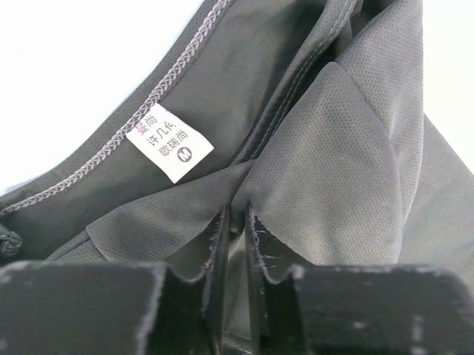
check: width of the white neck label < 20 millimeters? No.
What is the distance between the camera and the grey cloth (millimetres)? Approximately 139 millimeters.
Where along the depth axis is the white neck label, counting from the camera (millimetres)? Approximately 129 millimeters.
